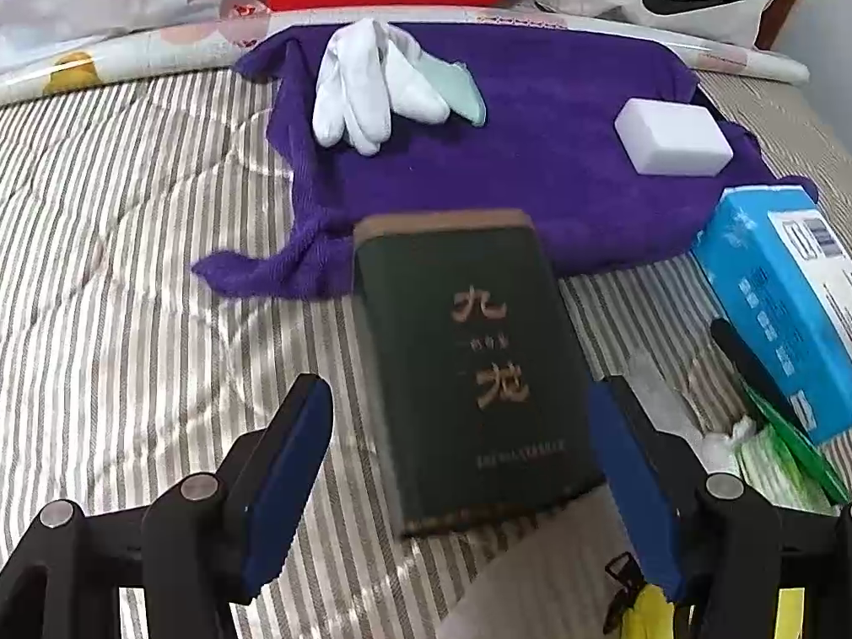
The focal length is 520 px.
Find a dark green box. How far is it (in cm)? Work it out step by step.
Pixel: (478, 367)
Edges: (376, 380), (581, 348)
Size in the image = √((581 - 376)² + (380 - 348)²) = 207 px
True size ≈ 7.5 cm
Distance = focal length · true size / size in the image = 520 · 7.5 / 207 = 18.8 cm
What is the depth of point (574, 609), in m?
0.18
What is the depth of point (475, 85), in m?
0.38
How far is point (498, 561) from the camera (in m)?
0.19
